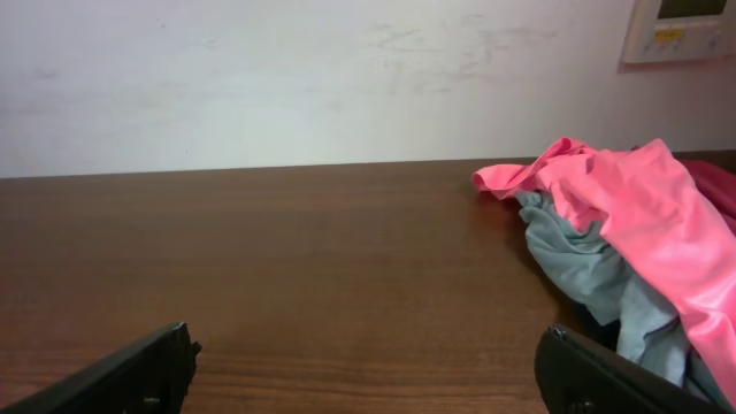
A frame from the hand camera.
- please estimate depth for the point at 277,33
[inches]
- 21.1 in
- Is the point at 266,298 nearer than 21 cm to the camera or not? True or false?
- false
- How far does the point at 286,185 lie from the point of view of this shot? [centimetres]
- 57.2 cm
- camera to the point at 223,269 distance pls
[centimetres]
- 40.1 cm
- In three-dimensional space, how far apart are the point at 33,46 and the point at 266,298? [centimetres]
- 56.0 cm
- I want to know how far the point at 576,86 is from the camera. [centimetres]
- 55.6 cm
